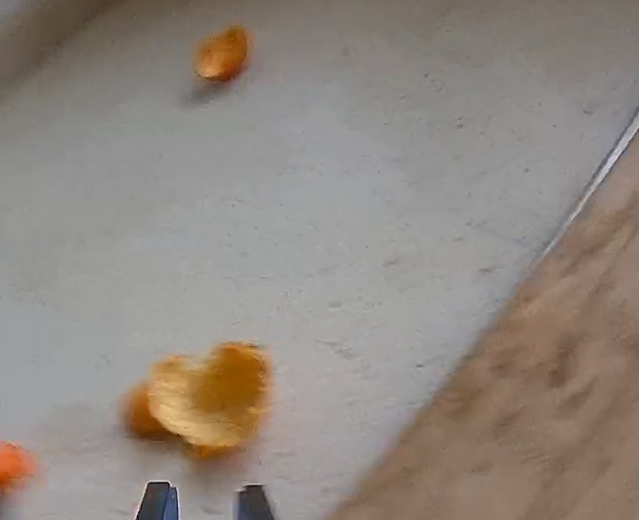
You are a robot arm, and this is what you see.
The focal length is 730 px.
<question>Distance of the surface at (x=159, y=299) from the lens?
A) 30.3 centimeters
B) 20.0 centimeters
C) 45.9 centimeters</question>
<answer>A</answer>
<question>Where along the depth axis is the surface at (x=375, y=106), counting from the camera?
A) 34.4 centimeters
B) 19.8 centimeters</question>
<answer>A</answer>
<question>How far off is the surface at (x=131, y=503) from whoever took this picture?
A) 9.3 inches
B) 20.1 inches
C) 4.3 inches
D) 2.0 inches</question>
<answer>A</answer>
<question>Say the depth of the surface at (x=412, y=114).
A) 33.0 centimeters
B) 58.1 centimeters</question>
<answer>A</answer>
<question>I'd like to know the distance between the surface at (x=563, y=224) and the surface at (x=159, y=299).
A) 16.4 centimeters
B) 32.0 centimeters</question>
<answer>A</answer>
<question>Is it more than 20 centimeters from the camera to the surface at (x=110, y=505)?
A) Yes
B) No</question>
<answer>A</answer>
